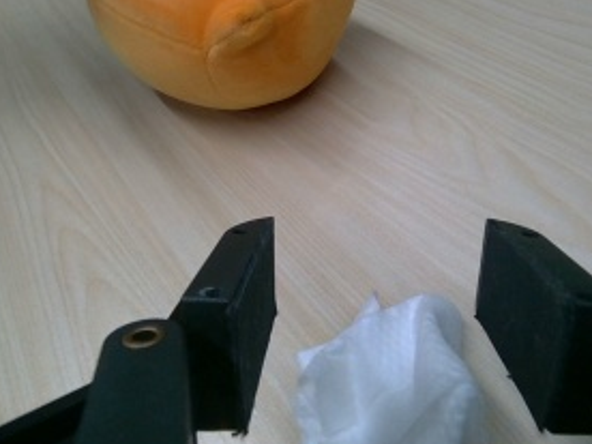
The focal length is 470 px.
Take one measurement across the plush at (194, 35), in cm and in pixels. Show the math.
Actual size ~ 11.8 cm
Opposite edges: (101, 35), (342, 35)
Size in the image = 342 - 101 = 241 px
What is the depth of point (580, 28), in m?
0.273
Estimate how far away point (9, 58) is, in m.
0.367
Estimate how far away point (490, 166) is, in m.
0.218
